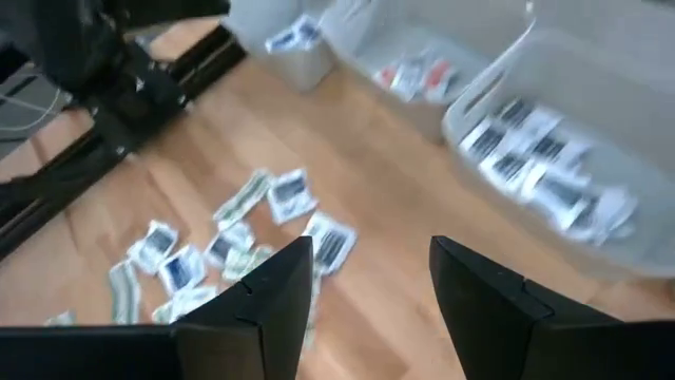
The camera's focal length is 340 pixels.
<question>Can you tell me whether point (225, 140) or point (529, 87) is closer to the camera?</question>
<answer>point (529, 87)</answer>
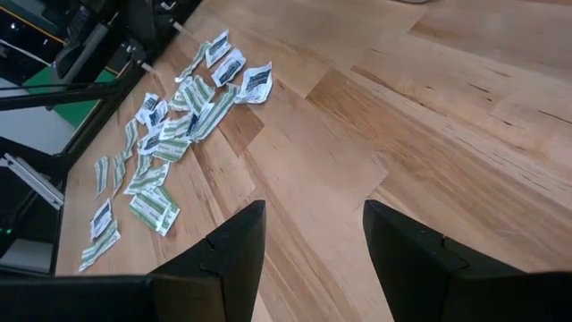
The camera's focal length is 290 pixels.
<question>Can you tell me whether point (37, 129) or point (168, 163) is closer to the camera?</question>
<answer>point (168, 163)</answer>
